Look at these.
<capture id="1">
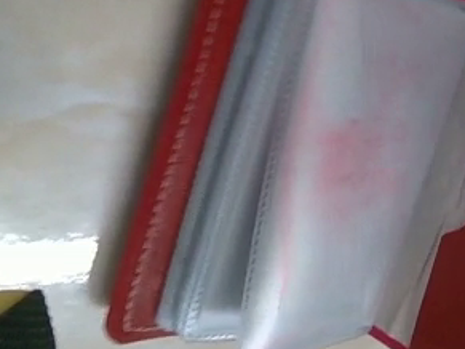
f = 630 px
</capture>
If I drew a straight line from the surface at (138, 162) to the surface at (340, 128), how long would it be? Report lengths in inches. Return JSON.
{"answer_in": 1.8}

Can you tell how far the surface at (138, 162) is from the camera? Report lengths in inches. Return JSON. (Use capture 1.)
{"answer_in": 5.8}

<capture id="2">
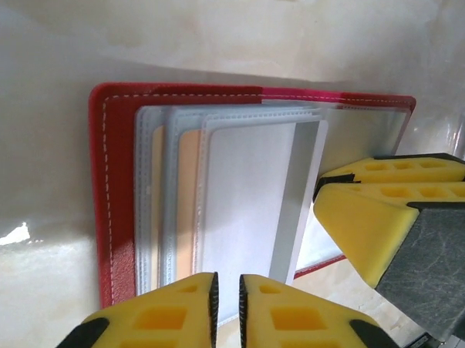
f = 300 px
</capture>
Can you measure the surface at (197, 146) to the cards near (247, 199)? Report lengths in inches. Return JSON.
{"answer_in": 1.4}

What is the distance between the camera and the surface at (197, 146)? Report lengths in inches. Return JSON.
{"answer_in": 3.9}

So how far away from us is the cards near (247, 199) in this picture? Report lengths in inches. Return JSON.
{"answer_in": 4.8}

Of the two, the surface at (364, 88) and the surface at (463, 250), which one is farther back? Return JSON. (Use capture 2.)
{"answer": "surface at (364, 88)"}

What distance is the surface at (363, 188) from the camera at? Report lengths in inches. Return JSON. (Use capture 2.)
{"answer_in": 4.9}

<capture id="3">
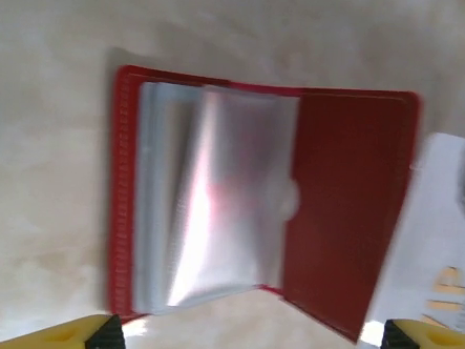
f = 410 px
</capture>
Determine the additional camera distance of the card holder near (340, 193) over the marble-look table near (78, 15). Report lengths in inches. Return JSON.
{"answer_in": 1.8}

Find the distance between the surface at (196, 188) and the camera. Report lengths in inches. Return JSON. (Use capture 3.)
{"answer_in": 7.5}

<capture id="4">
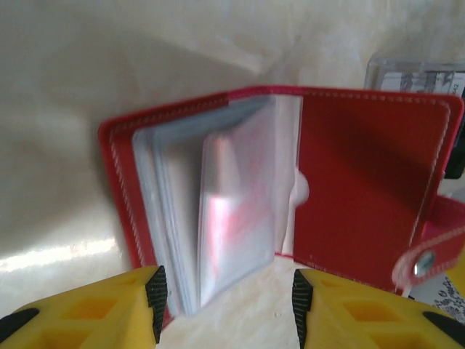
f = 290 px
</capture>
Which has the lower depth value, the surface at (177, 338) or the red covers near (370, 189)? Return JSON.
{"answer": "red covers near (370, 189)"}

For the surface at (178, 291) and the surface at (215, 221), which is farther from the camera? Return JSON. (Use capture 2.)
{"answer": "surface at (215, 221)"}

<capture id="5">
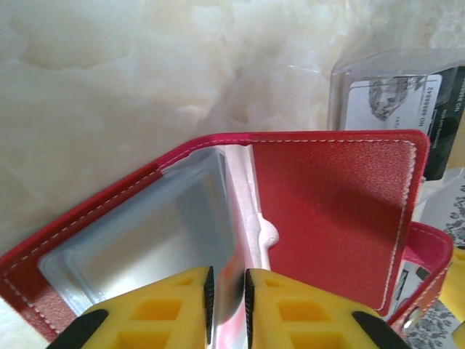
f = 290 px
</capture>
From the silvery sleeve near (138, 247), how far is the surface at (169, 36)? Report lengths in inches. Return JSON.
{"answer_in": 2.9}

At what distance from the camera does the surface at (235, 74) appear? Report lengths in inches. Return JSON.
{"answer_in": 4.7}

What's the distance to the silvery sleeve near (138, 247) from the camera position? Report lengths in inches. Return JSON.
{"answer_in": 4.0}

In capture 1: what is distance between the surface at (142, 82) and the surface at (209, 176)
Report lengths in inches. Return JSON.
{"answer_in": 1.0}

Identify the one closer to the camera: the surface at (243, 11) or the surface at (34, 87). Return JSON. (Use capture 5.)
{"answer": "surface at (34, 87)"}

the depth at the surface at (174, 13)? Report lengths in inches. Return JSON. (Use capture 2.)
{"answer_in": 3.4}

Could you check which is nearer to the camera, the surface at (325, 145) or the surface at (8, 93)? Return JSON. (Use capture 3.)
{"answer": "surface at (8, 93)"}

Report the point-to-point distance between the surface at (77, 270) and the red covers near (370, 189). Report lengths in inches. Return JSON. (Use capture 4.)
{"answer_in": 5.0}

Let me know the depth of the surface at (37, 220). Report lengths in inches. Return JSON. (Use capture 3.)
{"answer_in": 5.9}

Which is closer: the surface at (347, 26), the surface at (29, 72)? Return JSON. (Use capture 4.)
{"answer": "surface at (29, 72)"}

